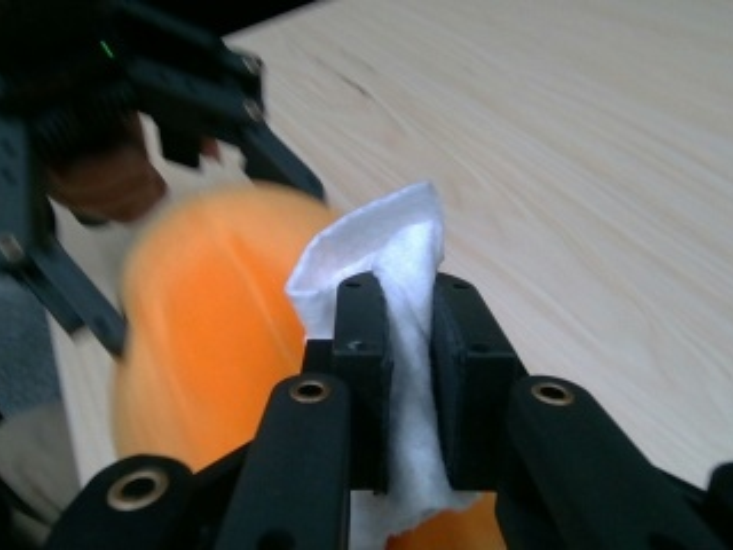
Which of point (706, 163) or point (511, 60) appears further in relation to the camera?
point (511, 60)

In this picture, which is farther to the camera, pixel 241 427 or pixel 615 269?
pixel 615 269

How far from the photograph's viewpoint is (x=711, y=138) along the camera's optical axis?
31.0cm

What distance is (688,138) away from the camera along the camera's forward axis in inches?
12.29

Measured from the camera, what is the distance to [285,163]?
0.174 m

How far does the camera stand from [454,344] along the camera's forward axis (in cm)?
7.8

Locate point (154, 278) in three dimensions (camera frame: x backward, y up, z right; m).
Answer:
(-0.125, -0.001, -0.054)

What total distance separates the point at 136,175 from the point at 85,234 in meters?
0.148

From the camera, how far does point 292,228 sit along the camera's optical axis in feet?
0.436

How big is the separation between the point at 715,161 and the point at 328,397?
0.322m

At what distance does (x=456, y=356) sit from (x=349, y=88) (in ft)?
1.209

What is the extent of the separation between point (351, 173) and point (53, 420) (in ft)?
0.843

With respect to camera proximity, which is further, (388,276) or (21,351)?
(21,351)

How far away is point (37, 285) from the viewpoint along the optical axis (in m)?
0.142

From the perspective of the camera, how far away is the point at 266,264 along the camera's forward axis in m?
0.119

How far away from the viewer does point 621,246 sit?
10.35 inches

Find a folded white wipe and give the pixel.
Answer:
(392, 285)

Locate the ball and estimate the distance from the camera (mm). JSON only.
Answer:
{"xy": [200, 319], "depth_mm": 111}

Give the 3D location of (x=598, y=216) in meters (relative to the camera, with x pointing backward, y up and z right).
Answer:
(-0.278, 0.032, 0.128)
